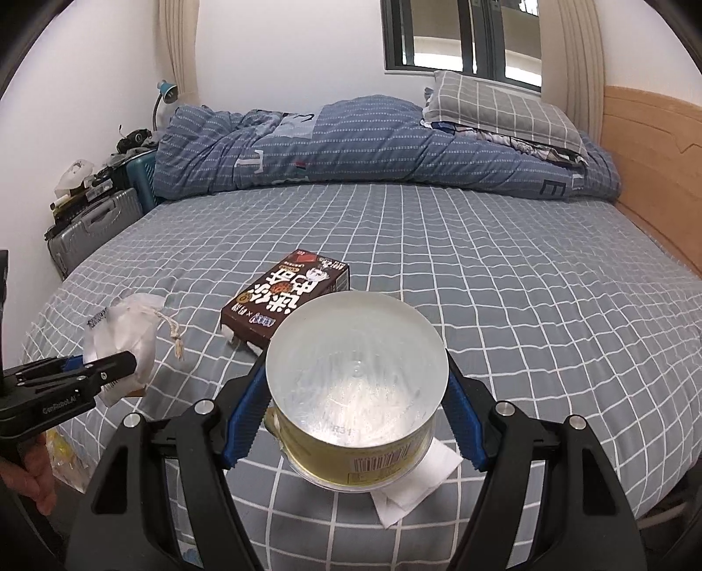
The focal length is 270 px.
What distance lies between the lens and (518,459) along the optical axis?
4.9 cm

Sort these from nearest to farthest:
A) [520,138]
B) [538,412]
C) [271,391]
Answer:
1. [271,391]
2. [538,412]
3. [520,138]

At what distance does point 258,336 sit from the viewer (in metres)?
0.26

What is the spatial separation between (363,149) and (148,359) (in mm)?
819

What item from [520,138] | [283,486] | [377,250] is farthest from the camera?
[520,138]

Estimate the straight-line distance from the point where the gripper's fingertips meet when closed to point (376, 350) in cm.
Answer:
4.1

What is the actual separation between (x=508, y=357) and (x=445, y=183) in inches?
28.22

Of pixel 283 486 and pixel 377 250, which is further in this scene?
pixel 377 250

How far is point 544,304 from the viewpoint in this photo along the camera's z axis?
33.9 centimetres

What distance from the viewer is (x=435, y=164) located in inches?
30.89

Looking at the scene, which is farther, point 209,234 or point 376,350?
point 209,234

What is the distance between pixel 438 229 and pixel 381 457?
0.55 m

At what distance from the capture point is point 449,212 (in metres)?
0.66

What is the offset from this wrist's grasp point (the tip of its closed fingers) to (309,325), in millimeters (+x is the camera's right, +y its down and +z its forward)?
(-19, -22, -31)

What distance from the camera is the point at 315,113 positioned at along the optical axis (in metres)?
0.85

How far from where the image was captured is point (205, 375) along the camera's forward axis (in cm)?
27.1

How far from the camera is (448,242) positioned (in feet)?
1.69

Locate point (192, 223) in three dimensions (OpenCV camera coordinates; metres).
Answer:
(-0.500, -0.192, 0.695)

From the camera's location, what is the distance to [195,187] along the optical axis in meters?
0.89

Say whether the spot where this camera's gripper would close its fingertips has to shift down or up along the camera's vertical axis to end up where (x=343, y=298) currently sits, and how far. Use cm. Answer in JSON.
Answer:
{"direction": "up", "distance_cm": 3.2}

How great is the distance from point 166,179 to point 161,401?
3.192ft

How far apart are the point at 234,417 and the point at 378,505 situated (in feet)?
0.53

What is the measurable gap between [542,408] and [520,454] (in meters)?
0.24

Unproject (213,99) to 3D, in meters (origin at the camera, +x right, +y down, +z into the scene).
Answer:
(-0.752, -0.968, 1.007)

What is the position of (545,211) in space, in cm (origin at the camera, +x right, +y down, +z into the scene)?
(60.0, -24.1, 69.4)

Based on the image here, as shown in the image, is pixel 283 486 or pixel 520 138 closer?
pixel 283 486

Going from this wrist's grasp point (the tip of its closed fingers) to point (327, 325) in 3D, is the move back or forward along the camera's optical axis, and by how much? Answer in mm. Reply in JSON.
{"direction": "back", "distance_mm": 31}
